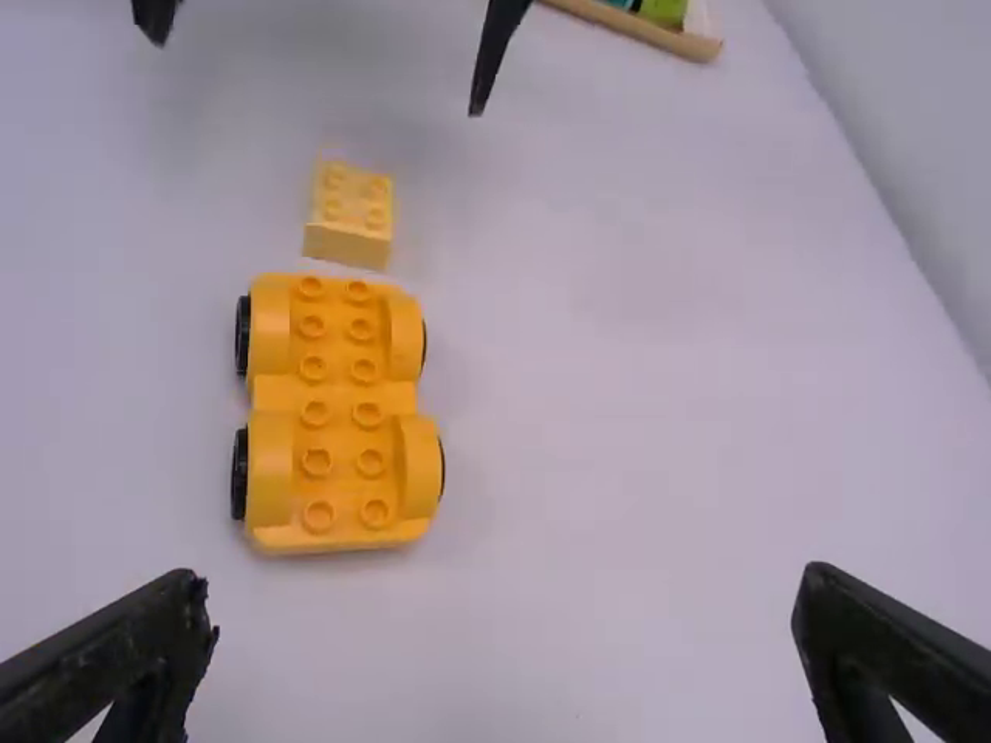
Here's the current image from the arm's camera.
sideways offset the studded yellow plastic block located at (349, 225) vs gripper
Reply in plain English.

The lateral move that lines the hand up with the studded yellow plastic block located at (349, 225) is 5.9 centimeters left.

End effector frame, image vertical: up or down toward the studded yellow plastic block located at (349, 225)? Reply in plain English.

For the jaws to point directly at the studded yellow plastic block located at (349, 225), the camera frame direction is up.

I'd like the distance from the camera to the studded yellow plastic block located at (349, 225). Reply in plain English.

The distance from the camera to the studded yellow plastic block located at (349, 225) is 23.5 centimeters.

